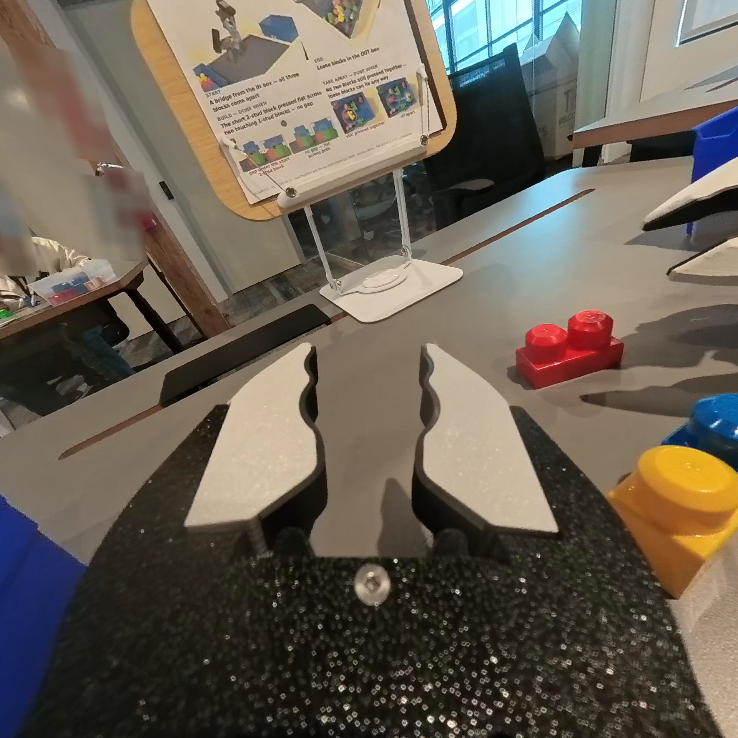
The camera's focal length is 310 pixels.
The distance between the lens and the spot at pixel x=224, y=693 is 3.9 centimetres.
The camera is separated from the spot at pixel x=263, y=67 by 35.0 centimetres.
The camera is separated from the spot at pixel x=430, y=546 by 17.1 centimetres.
